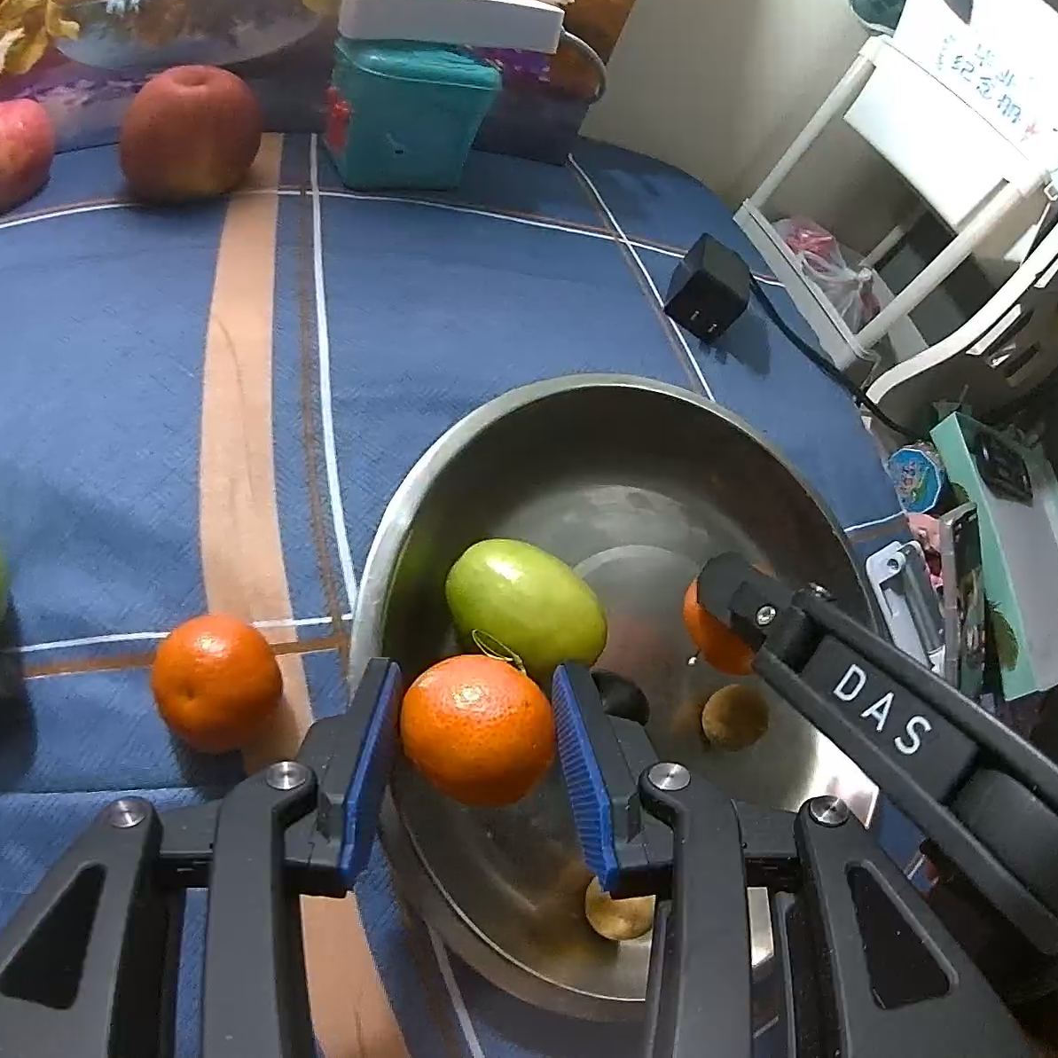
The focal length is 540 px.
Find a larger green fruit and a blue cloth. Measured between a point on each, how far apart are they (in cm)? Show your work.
Larger green fruit: pixel (513, 591), depth ≈ 14.9 cm
Blue cloth: pixel (15, 371), depth ≈ 15.2 cm
Offset in the image plane ≈ 20.7 cm
Depth offset = 15.2 - 14.9 = 0.3 cm
Distance = √(offset in the image plane² + depth offset²) = √(20.7² + 0.3²) = 20.7 cm
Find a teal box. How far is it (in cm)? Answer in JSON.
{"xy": [409, 106], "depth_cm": 21.3}
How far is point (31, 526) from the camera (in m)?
0.136
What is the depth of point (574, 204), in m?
0.315
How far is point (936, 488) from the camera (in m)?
0.304
